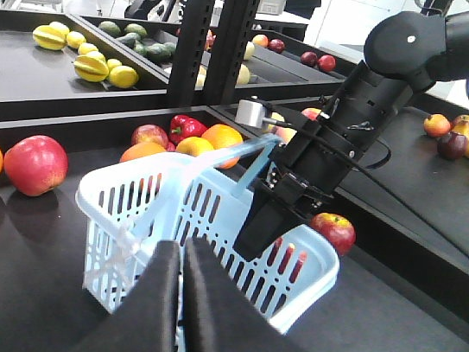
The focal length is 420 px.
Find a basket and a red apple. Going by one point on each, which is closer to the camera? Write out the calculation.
Basket: pixel (170, 195), depth ≈ 39.2 cm
Red apple: pixel (35, 162), depth ≈ 65.3 cm
Comparison: 39.2 < 65.3
Closer: basket
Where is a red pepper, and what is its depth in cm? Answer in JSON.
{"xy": [184, 127], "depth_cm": 94.1}
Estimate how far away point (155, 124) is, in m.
0.950
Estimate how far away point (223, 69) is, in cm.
106.3
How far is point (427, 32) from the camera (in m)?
0.358
